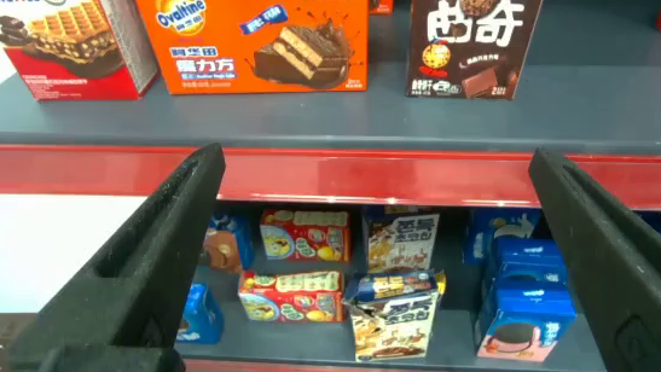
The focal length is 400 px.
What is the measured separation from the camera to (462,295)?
2.039 feet

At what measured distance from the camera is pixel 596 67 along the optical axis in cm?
36.6

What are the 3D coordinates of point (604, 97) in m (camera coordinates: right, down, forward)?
(0.233, -0.076, 0.326)

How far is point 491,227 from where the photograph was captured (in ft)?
1.938

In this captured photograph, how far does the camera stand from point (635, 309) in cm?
7.8

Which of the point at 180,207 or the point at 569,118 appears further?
the point at 569,118

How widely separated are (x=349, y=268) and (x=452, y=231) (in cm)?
20.1

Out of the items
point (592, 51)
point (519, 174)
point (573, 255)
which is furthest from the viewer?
point (592, 51)

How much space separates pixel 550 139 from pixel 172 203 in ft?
0.888

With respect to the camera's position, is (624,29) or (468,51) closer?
(468,51)

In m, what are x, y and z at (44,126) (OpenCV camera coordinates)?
(-0.224, -0.047, 0.317)

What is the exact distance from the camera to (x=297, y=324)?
2.042 feet

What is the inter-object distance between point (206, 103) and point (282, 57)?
0.075 meters

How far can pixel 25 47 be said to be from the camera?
31.6cm

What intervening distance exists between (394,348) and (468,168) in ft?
1.158

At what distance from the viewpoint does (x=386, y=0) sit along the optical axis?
1.474 ft

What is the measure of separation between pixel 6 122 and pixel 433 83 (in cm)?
34.2

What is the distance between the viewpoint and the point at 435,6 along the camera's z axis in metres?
0.278

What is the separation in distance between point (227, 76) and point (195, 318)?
1.218 ft

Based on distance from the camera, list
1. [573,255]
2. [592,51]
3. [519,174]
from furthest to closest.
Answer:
[592,51], [519,174], [573,255]

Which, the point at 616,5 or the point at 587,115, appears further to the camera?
the point at 616,5

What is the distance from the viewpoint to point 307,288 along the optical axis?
573 millimetres

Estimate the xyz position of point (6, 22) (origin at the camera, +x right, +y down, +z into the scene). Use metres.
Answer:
(-0.243, -0.123, 0.304)
